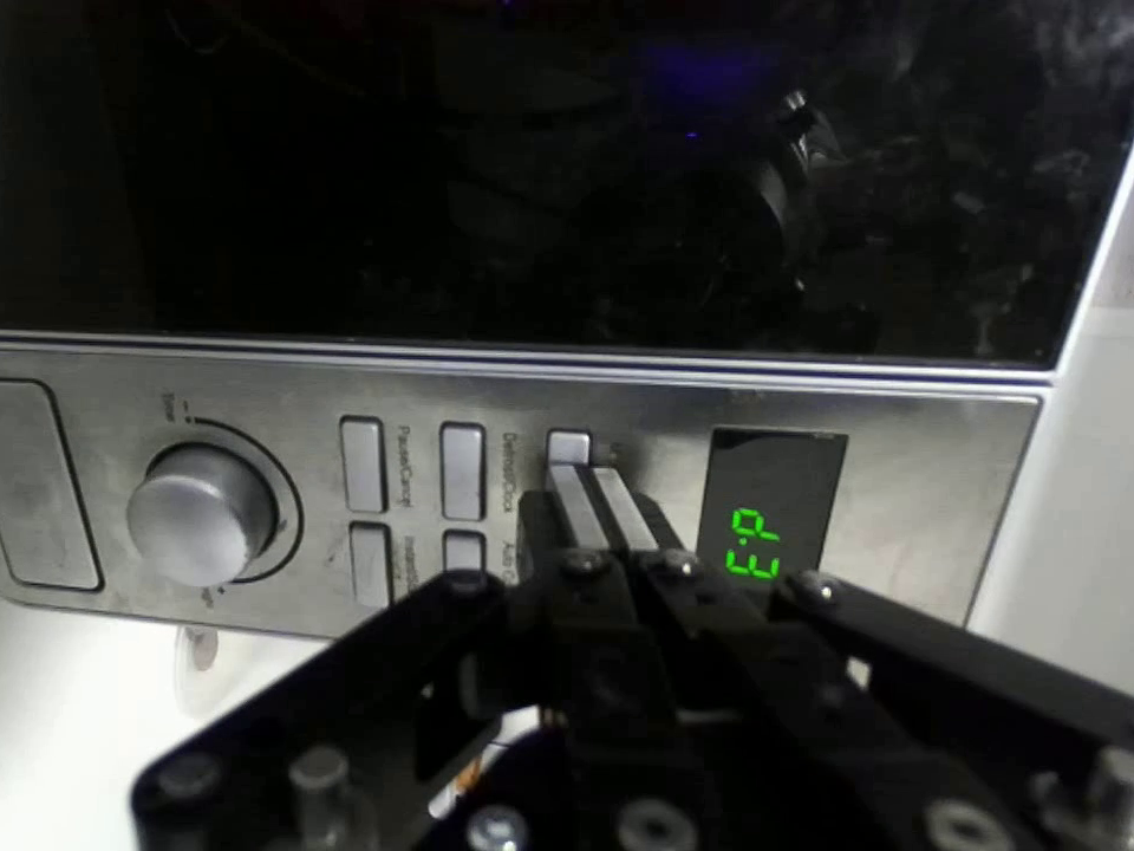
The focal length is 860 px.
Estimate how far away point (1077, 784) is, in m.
0.094
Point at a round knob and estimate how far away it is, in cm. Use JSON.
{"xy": [201, 517], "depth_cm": 18.8}
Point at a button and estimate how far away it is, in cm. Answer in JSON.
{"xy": [568, 448], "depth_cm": 17.3}
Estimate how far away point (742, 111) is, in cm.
14.0
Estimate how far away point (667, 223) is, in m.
0.150
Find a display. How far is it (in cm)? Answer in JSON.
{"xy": [773, 480], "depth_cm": 16.6}
